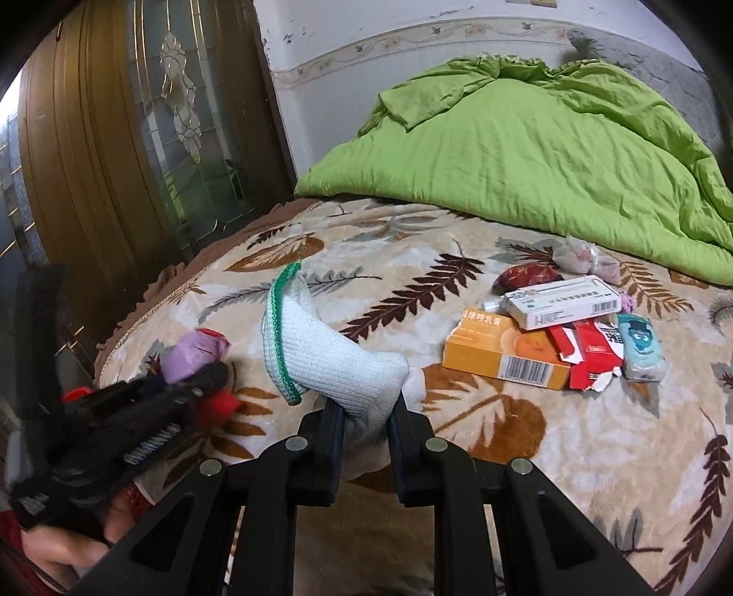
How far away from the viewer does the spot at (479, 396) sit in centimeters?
19 centimeters
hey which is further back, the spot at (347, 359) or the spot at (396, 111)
the spot at (396, 111)
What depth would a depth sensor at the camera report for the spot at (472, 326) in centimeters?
22 centimeters
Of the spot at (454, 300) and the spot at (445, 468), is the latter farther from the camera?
no
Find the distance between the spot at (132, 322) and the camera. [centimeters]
40 centimeters
